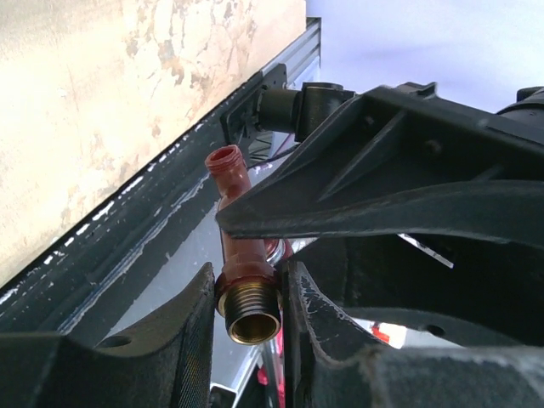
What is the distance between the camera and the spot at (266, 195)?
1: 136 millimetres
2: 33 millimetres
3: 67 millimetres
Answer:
1
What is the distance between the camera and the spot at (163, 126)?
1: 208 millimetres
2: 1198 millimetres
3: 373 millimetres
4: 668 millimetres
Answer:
3
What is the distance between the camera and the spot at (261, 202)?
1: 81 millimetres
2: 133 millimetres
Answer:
2
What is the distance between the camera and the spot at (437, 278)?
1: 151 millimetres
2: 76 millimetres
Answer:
1
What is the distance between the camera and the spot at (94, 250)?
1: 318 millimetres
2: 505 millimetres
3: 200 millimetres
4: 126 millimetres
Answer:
1
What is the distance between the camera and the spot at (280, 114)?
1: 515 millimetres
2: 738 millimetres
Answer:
1
